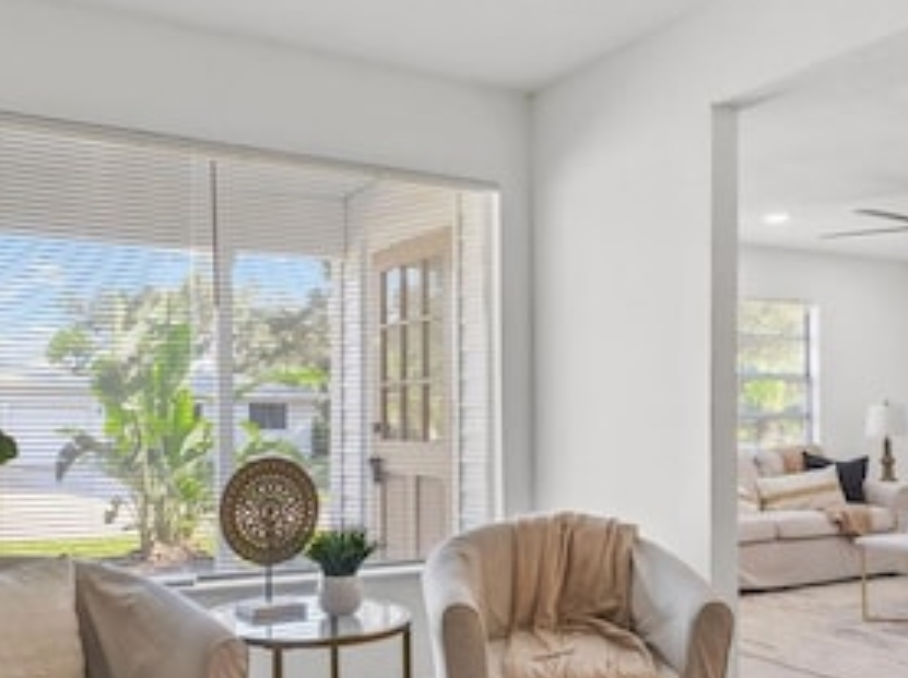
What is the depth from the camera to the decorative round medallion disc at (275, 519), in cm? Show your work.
Opposite edges: (269, 455), (269, 568)
Real span parallel to the image plane ~ 32.3 cm
Apparent span = 568 - 455 = 113 px
Focal length ~ 980 px
Distance = focal length * real span / apparent span = 980 * 32.3 / 113 = 280.1 cm
